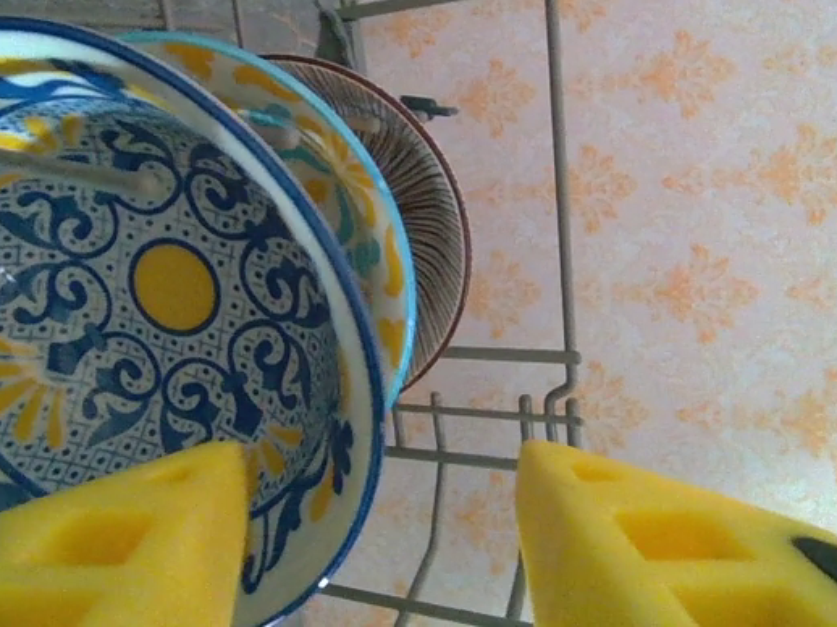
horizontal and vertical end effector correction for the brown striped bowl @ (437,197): right 1.6 cm, up 0.4 cm
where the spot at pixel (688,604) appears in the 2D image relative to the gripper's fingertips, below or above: below
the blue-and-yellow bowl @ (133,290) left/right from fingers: left 6.1 cm
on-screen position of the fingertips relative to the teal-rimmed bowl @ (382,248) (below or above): below
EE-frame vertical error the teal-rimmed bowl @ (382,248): up 0.8 cm
